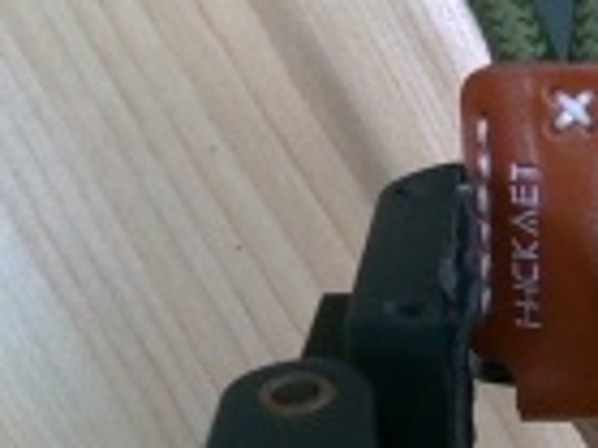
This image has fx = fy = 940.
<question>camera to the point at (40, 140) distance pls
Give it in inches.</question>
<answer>9.3 in.</answer>
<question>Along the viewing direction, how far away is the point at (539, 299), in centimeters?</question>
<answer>8.6 cm.</answer>
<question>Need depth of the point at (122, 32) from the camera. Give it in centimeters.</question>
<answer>23.3 cm.</answer>
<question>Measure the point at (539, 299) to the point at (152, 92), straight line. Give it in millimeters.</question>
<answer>161 mm.</answer>
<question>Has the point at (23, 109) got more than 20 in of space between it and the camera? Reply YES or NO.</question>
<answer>NO.</answer>
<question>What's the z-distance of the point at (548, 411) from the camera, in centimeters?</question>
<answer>8.8 cm.</answer>
